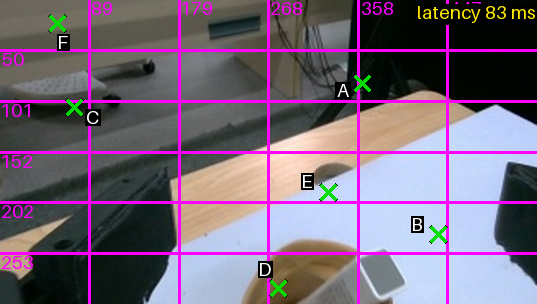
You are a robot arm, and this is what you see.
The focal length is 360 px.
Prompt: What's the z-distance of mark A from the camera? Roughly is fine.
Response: 1.37 m

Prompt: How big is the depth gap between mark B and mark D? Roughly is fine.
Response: 0.09 m

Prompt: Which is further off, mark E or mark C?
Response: mark C

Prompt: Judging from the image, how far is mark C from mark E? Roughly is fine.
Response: 1.64 m

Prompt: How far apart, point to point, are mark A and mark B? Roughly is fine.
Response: 1.16 m

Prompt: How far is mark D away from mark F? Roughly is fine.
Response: 1.18 m

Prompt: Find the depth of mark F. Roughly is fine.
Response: 1.08 m

